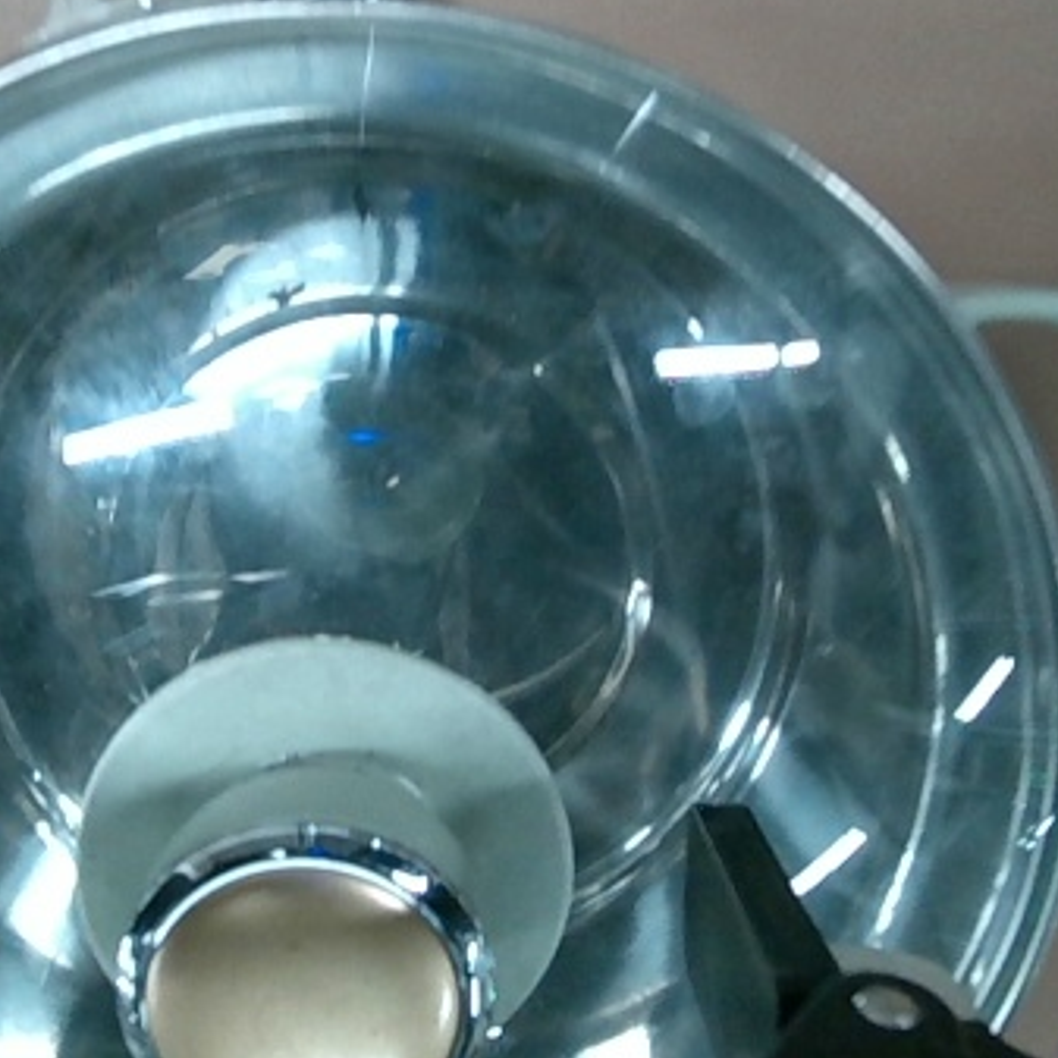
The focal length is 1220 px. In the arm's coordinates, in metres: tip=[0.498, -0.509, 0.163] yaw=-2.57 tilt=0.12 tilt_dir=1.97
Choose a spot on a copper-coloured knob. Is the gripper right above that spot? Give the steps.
Copper-coloured knob: at (309, 987)
Where the gripper would land: (332, 831)
Gap right in the picture ≈ 0.000 m
Gap up in the picture ≈ -0.004 m
Picture right, in the arm's axes = (cos(yaw), sin(yaw)) = (cos(-2.57), sin(-2.57)) = (-0.841, -0.541)
Picture up, in the arm's axes = (-sin(yaw), cos(yaw)) = (0.541, -0.841)
Move = gap right × picture right + gap up × picture up = 0.000 × (-0.841, -0.541) + (-0.004) × (0.541, -0.841) = (-0.002, 0.003) m
Goal = tip + move = (0.498, -0.509) + (-0.002, 0.003) = (0.496, -0.506) m
Distance to move = √((-0.002)² + 0.003²) = 0.004 m
Lined up (within 0.02 m)? 0.004 < 0.02, so yes
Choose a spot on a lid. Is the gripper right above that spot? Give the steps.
Lid: at (340, 422)
Where the gripper would land: (332, 831)
Gap right in the picture ≈ -0.001 m
Gap up in the picture ≈ 0.042 m
Picture right, in the arm's axes = (cos(yaw), sin(yaw)) = (cos(-2.57), sin(-2.57)) = (-0.841, -0.541)
Picture up, in the arm's axes = (-sin(yaw), cos(yaw)) = (0.541, -0.841)
Move = gap right × picture right + gap up × picture up = -0.001 × (-0.841, -0.541) + 0.042 × (0.541, -0.841) = (0.024, -0.035) m
Goal = tip + move = (0.498, -0.509) + (0.024, -0.035) = (0.522, -0.544) m
Distance to move = √(0.024² + (-0.035)²) = 0.042 m
Lined up (within 0.02 m)? 0.042 ≥ 0.02, so no
